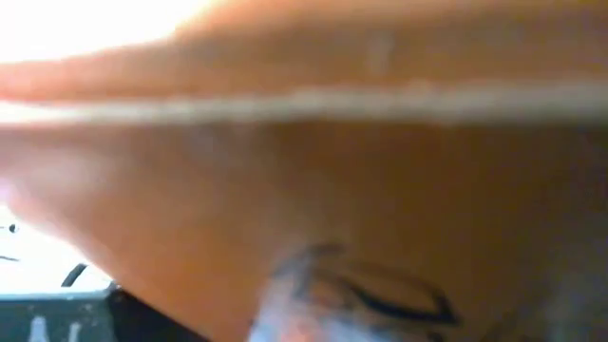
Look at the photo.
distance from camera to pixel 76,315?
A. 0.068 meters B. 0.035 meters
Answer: B
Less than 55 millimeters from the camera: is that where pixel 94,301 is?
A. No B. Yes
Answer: B
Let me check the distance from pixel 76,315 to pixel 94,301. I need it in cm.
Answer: 0.3 centimeters.
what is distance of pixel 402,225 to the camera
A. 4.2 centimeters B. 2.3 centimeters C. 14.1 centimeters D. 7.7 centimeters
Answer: B
